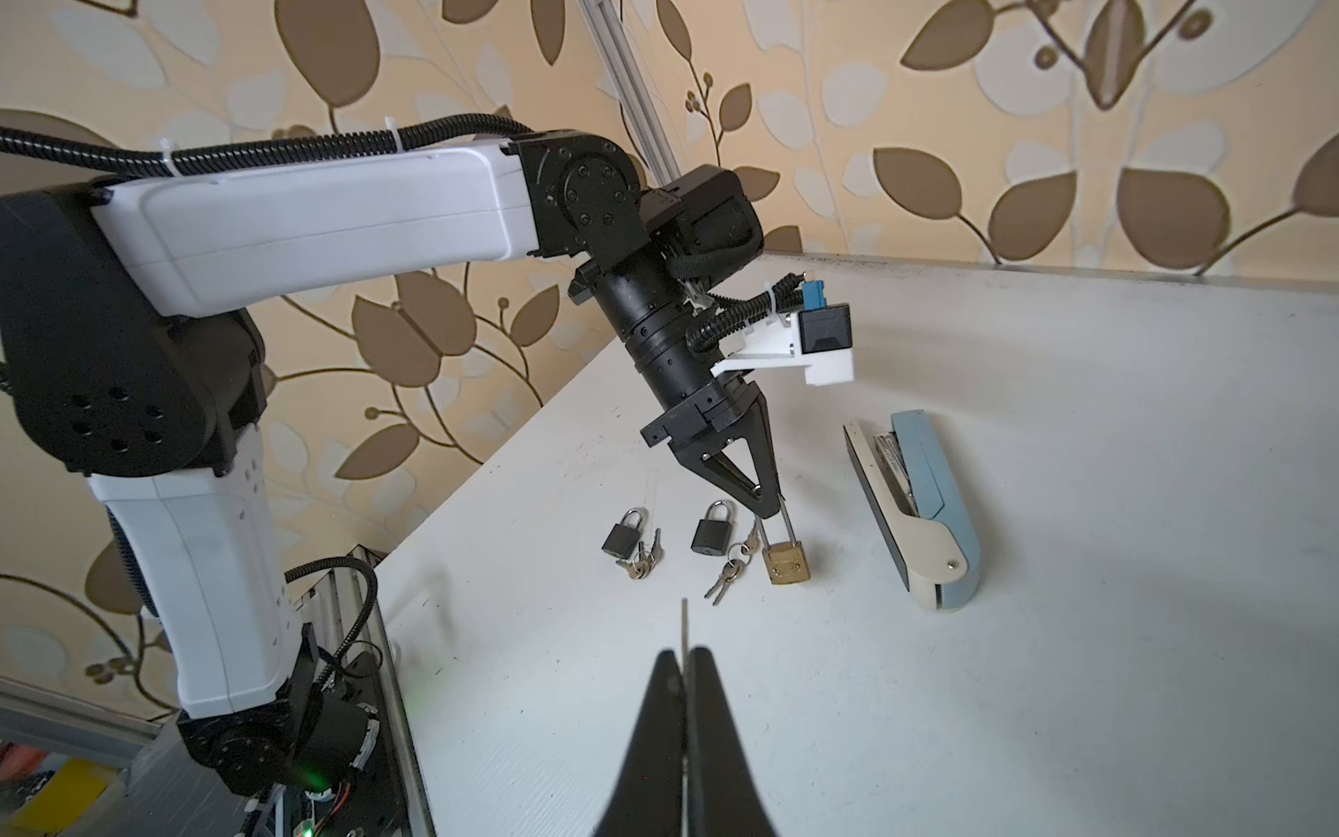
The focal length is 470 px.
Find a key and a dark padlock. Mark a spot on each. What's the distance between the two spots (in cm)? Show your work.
Key: pixel (732, 568), depth ≈ 39.9 cm
Dark padlock: pixel (621, 545), depth ≈ 46.5 cm
Gap across the image ≈ 10.4 cm
Depth gap = 46.5 − 39.9 = 6.6 cm
Straight-line distance = √(gap across the image² + depth gap²) = √(10.4² + 6.6²) = 12.3 cm
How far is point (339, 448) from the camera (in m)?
0.639
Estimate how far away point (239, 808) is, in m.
0.449
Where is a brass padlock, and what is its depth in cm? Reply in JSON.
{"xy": [788, 565], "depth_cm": 36.2}
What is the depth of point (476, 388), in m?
0.736
